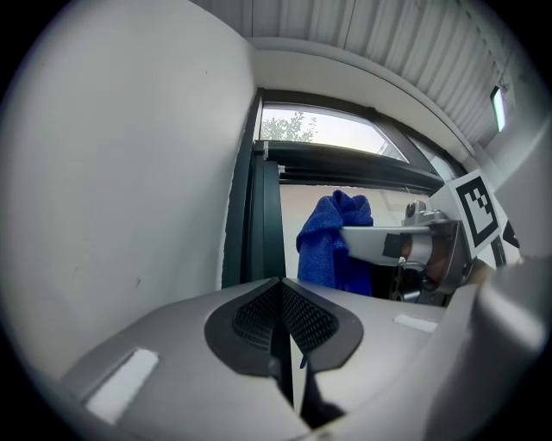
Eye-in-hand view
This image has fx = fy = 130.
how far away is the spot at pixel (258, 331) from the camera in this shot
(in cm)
7.5 centimeters
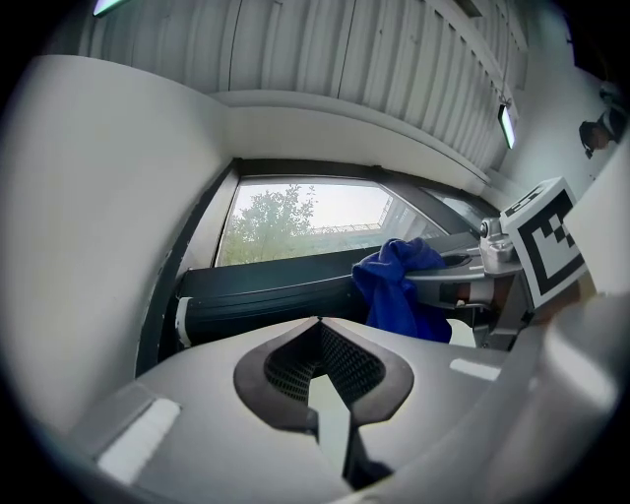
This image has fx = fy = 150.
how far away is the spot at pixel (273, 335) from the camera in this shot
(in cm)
7.9 centimeters
